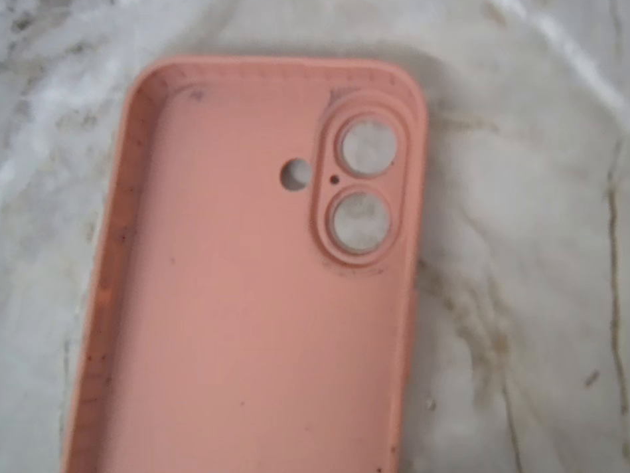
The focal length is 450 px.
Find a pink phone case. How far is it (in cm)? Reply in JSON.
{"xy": [236, 422], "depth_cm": 10.5}
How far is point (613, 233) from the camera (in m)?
0.102
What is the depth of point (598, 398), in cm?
9.8
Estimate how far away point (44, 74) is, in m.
0.125
